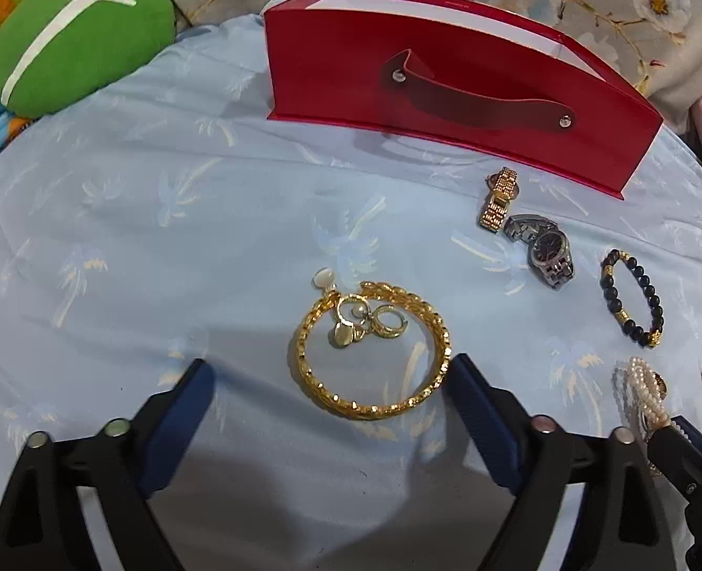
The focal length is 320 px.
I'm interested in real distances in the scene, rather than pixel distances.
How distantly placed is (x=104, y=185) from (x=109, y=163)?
3.3 cm

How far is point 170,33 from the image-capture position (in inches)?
14.27

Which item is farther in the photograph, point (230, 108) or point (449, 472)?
point (230, 108)

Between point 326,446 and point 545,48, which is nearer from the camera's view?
point 326,446

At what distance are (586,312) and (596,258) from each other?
48 mm

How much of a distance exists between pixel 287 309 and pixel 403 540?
102mm

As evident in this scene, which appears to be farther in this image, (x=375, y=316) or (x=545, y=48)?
(x=545, y=48)

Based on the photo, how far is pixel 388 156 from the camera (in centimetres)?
20.3

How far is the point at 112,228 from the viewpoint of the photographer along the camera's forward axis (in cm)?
15.3

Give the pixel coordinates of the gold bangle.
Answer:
(373,348)

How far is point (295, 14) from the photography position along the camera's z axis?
0.508 ft

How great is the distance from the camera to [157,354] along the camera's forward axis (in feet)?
0.38

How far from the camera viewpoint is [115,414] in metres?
0.10

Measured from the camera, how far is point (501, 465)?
6.9cm

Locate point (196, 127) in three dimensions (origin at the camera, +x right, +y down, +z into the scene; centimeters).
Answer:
(-12.3, -12.7, 21.7)

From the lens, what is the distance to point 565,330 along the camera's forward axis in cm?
13.4

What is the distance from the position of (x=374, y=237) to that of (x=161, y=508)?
15.2cm

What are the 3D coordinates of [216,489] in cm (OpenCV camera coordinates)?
(-4.5, 7.3, 9.0)
